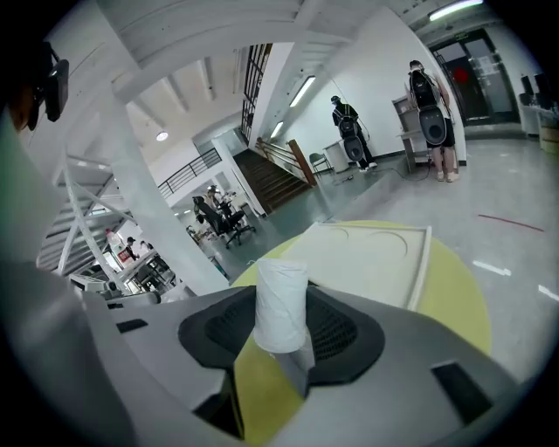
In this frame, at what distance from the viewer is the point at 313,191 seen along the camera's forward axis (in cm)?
283.1

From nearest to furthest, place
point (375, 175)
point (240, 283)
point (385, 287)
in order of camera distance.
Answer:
point (385, 287) → point (240, 283) → point (375, 175)

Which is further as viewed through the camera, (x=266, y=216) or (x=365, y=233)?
(x=266, y=216)

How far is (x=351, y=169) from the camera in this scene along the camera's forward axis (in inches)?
112.52

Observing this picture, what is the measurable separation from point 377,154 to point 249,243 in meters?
3.34

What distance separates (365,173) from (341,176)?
25.01 inches

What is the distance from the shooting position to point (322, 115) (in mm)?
2955

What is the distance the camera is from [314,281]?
19.2cm

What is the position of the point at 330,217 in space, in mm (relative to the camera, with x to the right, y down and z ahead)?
(536, -53, 1406)

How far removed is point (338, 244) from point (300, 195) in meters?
3.03

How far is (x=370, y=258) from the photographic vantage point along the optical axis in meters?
0.17

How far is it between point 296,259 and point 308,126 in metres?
4.69

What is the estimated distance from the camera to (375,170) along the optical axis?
6.563ft

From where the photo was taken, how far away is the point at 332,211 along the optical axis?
1.59 m

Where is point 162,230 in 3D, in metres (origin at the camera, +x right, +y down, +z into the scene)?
(-0.947, 0.059, 0.838)

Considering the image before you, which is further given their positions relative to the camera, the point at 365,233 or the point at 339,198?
the point at 339,198

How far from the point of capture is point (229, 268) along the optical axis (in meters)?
1.67
